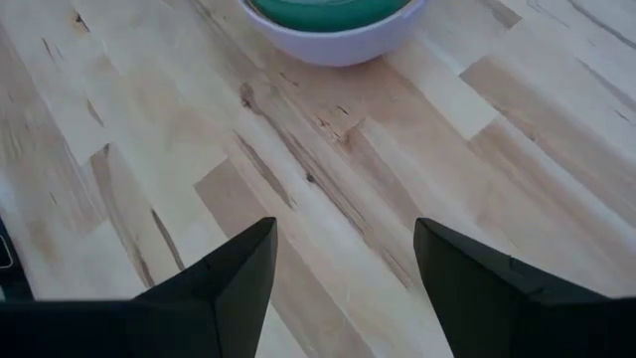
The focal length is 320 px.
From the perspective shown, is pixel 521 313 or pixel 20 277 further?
pixel 20 277

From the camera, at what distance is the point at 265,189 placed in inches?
11.97

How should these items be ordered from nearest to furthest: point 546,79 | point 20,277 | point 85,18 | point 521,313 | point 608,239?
point 521,313 < point 608,239 < point 546,79 < point 20,277 < point 85,18

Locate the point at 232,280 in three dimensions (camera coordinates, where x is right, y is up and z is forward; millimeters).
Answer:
(-17, -20, 64)

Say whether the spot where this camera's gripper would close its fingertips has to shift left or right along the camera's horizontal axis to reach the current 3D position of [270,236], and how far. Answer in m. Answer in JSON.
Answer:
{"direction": "left", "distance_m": 0.024}

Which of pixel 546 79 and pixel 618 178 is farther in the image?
pixel 546 79

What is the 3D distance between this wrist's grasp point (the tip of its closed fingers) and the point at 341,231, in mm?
177

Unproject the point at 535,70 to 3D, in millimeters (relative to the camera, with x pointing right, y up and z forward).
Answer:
(199, 101, 294)

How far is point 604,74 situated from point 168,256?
1.404 feet

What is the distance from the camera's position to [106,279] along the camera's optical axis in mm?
306

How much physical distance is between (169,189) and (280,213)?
11.7 cm

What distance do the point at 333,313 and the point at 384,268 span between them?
0.06 m

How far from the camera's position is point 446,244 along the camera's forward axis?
0.276 feet

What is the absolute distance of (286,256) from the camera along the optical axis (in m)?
0.29

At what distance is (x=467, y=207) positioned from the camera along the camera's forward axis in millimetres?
272

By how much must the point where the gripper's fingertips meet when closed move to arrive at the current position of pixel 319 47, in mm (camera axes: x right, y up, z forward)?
(-9, 119, 134)

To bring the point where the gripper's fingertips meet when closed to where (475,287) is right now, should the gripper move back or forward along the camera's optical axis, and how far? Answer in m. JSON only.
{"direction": "back", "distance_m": 0.037}

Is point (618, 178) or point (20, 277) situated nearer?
point (618, 178)

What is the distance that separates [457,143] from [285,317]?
0.21m

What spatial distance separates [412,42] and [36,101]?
42.8 cm

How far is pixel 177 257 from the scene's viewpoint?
0.30 m

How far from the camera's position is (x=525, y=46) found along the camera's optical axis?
0.987 ft

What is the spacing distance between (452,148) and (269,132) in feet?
0.56

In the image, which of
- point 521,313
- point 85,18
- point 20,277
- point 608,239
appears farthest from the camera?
point 85,18

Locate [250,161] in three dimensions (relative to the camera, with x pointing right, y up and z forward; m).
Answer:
(-0.065, 0.018, 0.313)

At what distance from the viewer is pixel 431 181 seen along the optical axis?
0.28 meters

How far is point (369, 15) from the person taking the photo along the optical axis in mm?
221
